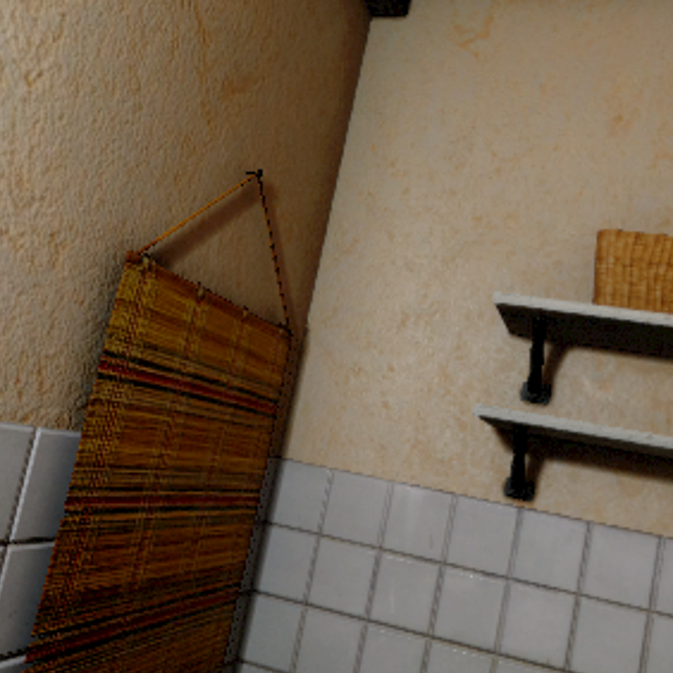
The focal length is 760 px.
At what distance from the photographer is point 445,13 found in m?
2.25

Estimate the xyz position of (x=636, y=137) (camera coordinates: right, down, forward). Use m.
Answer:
(0.80, -0.53, 2.00)

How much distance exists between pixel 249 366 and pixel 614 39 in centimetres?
133

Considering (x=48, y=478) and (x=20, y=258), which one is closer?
(x=20, y=258)

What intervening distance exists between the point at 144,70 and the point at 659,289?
3.70 ft

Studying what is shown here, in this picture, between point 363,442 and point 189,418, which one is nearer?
point 189,418

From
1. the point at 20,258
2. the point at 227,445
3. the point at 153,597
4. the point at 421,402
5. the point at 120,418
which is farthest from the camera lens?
the point at 421,402

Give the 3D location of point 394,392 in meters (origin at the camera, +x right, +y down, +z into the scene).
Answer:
(0.17, 0.16, 2.07)

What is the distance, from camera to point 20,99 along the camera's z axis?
1.13 meters

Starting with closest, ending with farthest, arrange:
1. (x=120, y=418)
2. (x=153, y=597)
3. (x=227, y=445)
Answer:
(x=120, y=418)
(x=153, y=597)
(x=227, y=445)

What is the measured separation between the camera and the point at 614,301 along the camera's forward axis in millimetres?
1657

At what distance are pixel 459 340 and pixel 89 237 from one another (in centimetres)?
106

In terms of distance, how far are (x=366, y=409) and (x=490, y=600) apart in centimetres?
60

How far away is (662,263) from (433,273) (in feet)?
2.13

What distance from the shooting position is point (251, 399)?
1872 millimetres

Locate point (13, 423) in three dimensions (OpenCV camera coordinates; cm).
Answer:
(-48, 14, 120)

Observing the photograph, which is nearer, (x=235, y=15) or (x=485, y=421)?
(x=235, y=15)

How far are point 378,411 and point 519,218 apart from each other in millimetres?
651

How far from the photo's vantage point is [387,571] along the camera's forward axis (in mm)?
1980

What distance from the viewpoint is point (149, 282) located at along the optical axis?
56.0 inches

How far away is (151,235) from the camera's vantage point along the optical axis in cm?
146

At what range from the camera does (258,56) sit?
5.70 ft

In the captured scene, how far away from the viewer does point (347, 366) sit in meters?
2.13
